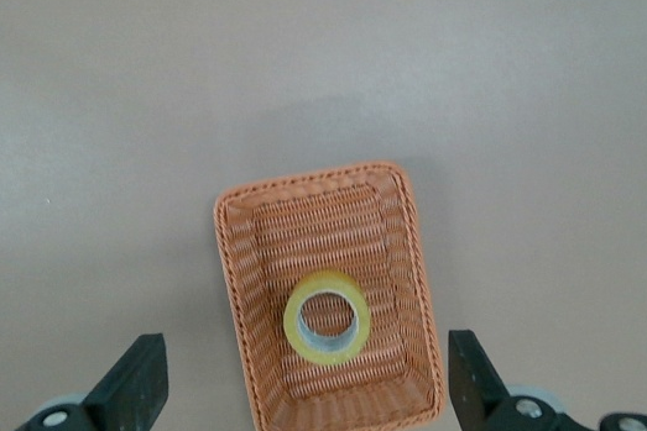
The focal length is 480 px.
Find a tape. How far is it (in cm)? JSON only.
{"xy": [327, 350], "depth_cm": 61.6}
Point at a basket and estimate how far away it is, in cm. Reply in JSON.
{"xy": [345, 219], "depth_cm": 64.7}
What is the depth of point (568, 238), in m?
0.652
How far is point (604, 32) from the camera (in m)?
0.640
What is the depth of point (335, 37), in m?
0.639
